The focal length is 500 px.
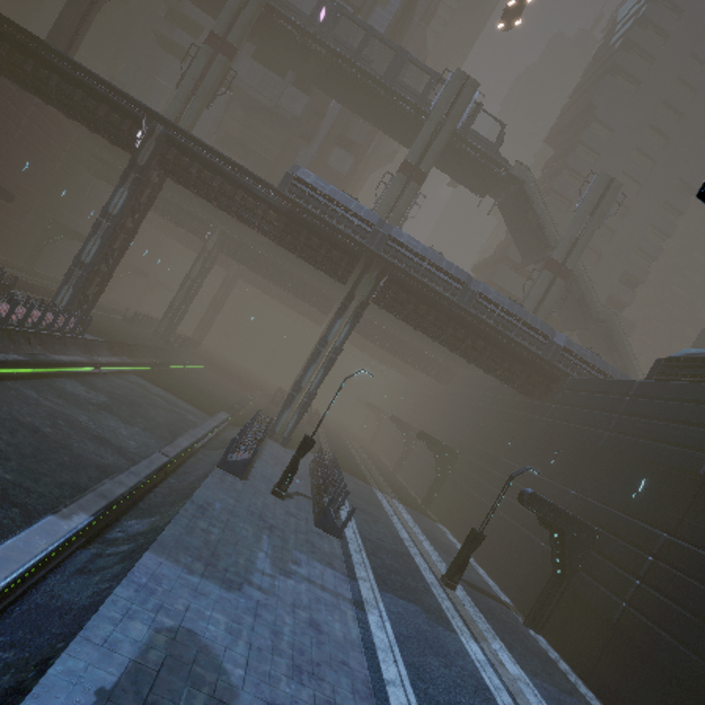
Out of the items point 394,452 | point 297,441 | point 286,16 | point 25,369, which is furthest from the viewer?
point 394,452

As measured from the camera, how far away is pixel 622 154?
57.9m

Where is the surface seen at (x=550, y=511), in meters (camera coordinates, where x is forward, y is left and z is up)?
(19.33, -7.89, -6.37)

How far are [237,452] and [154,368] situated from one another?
19903 mm

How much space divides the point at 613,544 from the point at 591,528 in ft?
3.37

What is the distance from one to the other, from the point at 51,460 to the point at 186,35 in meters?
55.6

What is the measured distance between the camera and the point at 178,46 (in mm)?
56439

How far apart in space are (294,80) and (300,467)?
40.8 metres

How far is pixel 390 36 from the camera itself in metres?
57.9

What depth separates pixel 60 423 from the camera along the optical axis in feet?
55.2

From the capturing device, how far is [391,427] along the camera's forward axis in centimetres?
6256

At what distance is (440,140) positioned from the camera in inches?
1597

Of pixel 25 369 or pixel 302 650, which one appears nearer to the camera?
pixel 302 650

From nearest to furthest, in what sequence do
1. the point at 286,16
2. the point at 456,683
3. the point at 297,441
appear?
the point at 456,683, the point at 297,441, the point at 286,16

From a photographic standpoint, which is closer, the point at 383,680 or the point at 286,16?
the point at 383,680

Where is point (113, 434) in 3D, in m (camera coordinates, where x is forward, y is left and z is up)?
(18.65, 8.91, -3.13)

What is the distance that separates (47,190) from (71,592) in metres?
45.2

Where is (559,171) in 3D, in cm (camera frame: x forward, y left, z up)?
(5855, -2324, 1981)

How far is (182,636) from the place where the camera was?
296 inches

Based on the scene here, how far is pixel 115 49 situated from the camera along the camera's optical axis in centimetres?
6302

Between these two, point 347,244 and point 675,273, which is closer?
point 347,244

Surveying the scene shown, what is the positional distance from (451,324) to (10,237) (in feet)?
122

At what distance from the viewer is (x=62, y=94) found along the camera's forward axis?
91.7ft
